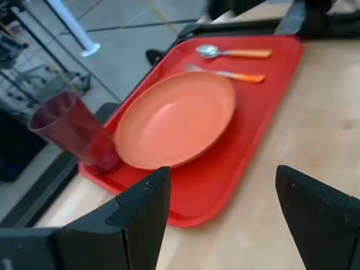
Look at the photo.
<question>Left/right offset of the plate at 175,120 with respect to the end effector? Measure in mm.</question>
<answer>From here, 65 millimeters left.</answer>
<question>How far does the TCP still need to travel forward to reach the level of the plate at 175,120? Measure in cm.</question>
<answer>38.9 centimeters from the fingertips.</answer>
